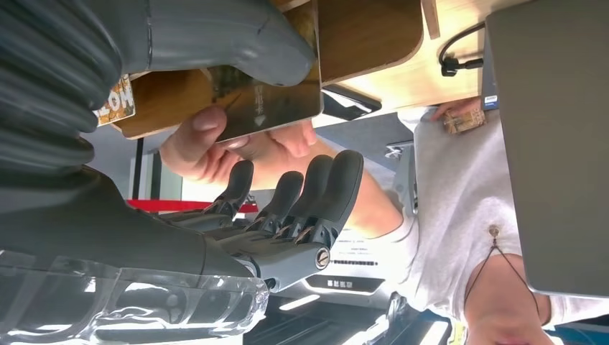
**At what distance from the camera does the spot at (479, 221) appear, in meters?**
0.552 meters.

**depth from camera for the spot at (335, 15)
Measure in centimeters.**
14.2 centimeters.

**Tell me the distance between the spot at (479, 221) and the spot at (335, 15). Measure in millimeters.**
532 millimeters.

